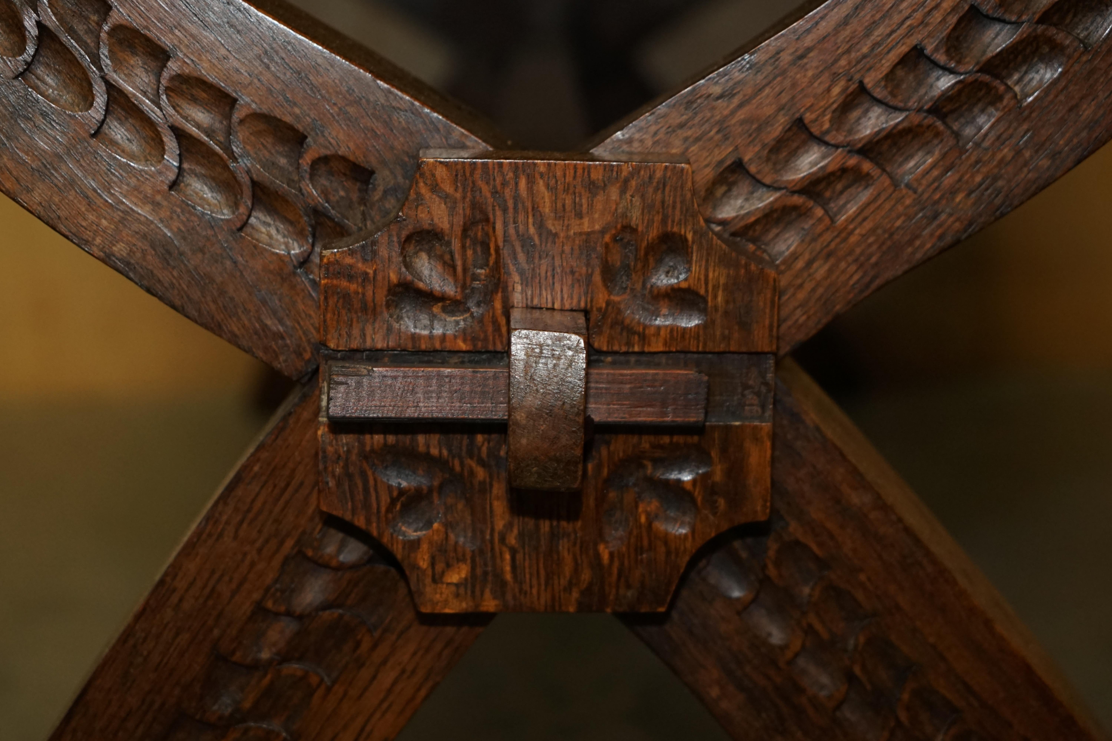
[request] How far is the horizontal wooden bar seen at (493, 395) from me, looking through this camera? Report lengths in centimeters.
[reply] Estimated at 35.5 cm.
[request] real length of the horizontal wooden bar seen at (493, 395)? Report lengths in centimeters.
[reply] 10.0 cm or so.
